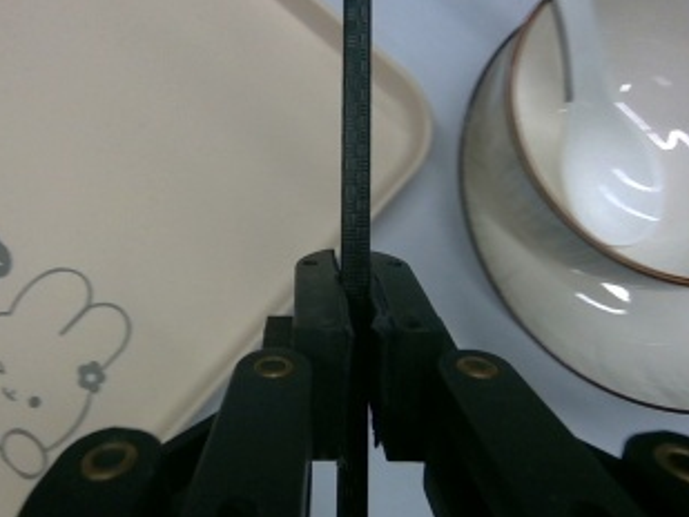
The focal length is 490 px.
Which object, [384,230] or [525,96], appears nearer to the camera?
[525,96]

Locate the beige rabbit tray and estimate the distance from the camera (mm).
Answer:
(112,130), 207 mm

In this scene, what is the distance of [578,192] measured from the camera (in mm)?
197

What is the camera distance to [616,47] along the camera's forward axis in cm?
18.9

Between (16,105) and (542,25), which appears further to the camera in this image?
(16,105)

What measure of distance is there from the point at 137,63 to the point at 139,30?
0.055 feet

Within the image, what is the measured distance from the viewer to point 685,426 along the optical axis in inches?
8.77

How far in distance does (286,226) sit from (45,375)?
11.6 cm

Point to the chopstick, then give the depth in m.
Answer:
[353, 130], 0.089 m

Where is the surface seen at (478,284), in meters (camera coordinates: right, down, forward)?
(0.059, 0.011, 0.220)

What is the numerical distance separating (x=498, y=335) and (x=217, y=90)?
16.6cm

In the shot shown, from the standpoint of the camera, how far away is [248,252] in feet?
0.67

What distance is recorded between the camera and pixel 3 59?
0.672 ft

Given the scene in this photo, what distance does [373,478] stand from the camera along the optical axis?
0.20 metres

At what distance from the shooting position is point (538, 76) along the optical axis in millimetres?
173

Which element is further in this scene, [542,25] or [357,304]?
[542,25]

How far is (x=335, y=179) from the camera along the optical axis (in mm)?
216

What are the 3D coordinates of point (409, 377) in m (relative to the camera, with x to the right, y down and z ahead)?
(0.010, 0.018, 0.075)

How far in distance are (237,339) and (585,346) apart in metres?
0.14
